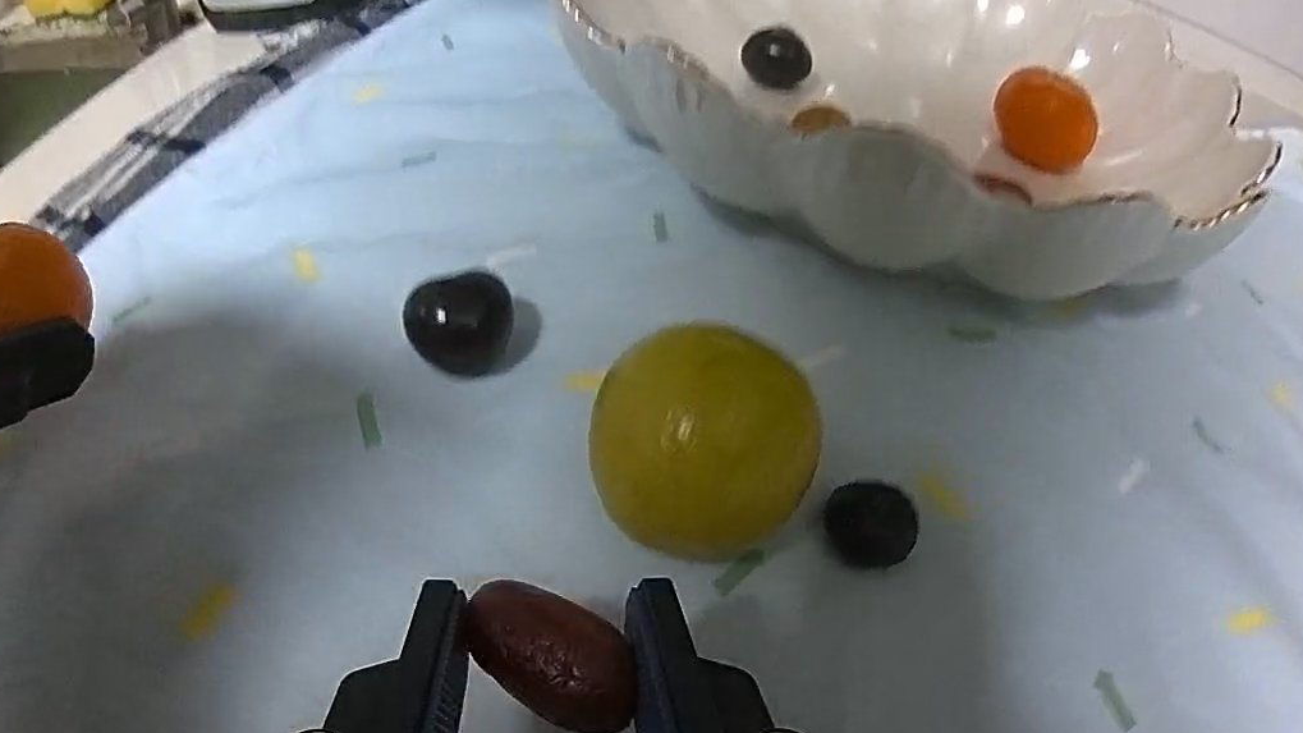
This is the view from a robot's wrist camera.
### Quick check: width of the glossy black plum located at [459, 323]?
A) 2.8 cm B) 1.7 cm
A)

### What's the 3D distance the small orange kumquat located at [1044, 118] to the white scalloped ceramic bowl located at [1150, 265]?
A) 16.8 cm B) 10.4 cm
B)

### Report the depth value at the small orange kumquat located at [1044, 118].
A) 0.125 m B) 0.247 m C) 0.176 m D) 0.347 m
B)

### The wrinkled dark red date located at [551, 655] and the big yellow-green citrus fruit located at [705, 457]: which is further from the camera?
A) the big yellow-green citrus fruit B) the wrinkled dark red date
A)

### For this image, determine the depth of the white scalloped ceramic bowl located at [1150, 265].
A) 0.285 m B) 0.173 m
B)

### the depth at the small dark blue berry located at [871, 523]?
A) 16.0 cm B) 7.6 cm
A)

